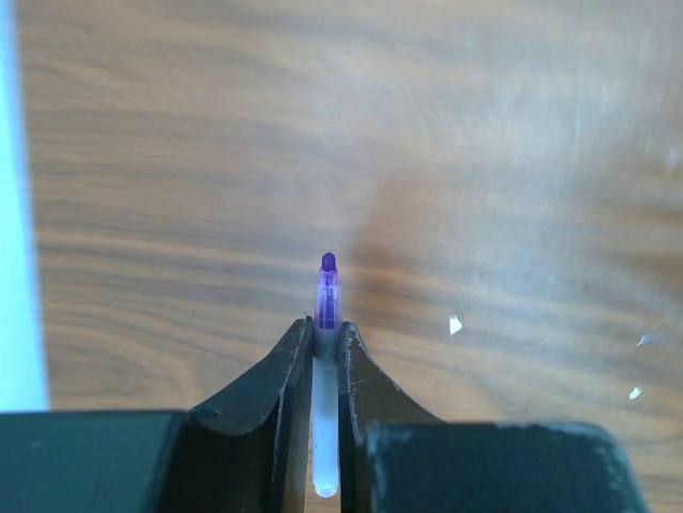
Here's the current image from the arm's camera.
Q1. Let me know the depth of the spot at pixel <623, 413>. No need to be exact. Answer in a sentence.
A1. The camera is 192 mm from the spot at pixel <623, 413>.

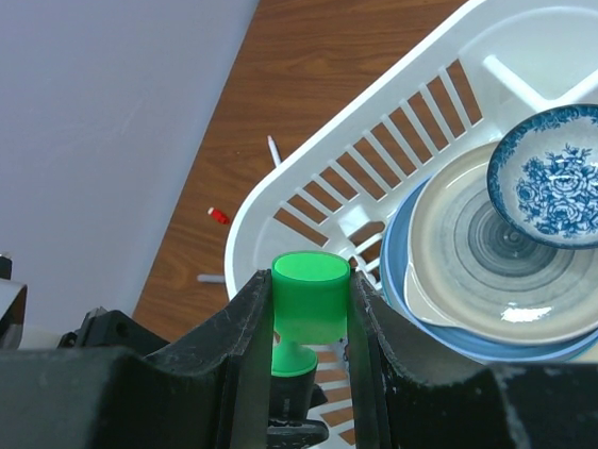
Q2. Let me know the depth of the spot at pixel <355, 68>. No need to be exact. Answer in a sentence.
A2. The camera is 612 mm from the spot at pixel <355, 68>.

